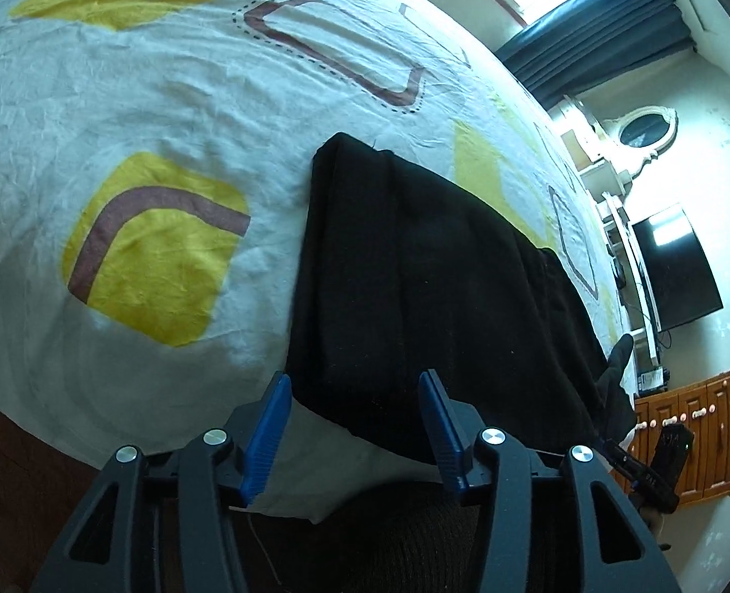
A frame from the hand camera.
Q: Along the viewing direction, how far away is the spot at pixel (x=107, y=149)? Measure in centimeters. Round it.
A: 10 cm
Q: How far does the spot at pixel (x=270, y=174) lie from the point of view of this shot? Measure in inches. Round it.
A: 6 in
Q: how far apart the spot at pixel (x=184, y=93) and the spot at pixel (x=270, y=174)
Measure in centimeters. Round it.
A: 8 cm
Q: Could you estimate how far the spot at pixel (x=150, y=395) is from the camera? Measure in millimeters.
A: 104 mm
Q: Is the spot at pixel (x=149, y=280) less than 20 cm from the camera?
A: yes
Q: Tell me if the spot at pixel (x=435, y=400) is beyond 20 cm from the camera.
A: no
